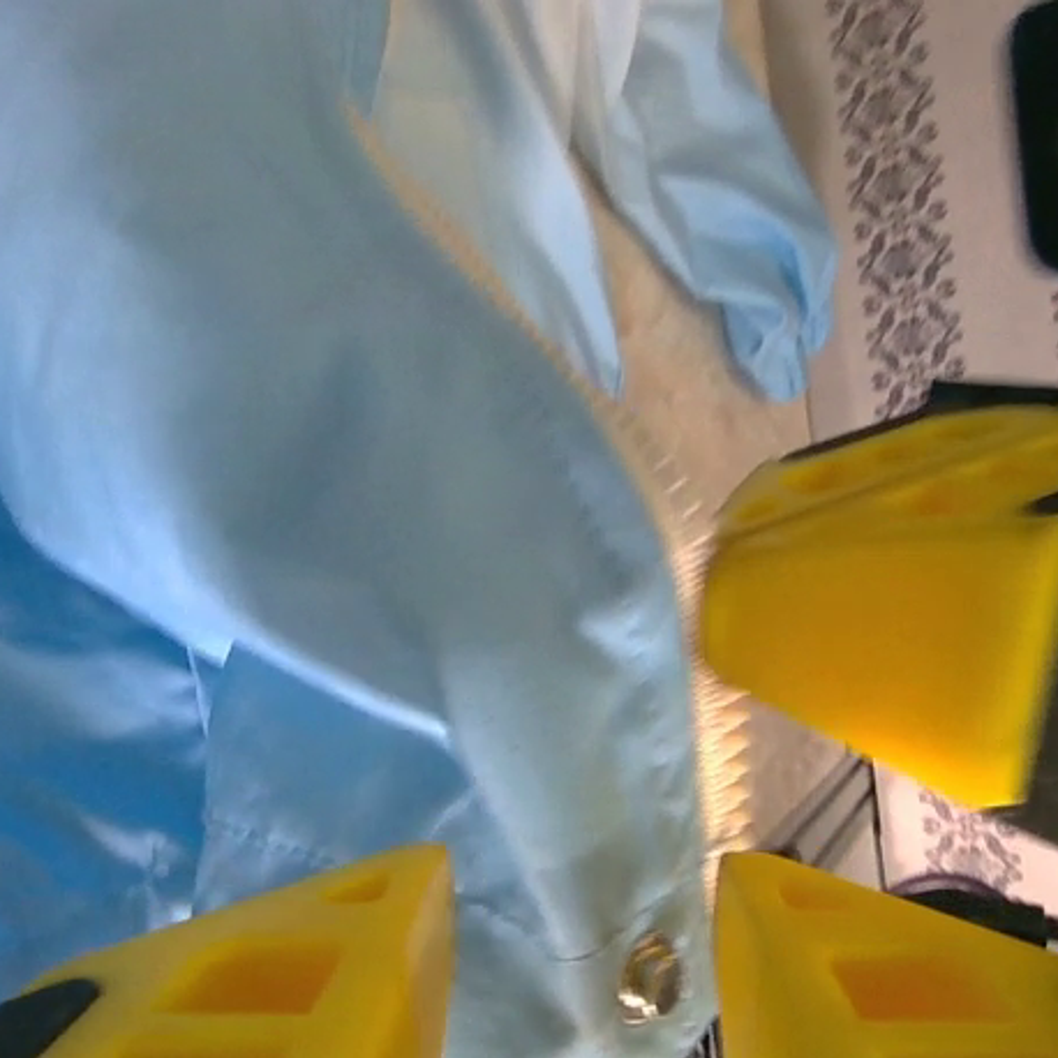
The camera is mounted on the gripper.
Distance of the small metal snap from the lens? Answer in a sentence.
The small metal snap appears at a camera distance of 10.5 centimeters.
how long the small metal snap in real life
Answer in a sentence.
In the real world, the longest dimension of the small metal snap is about 1.0 centimeters.
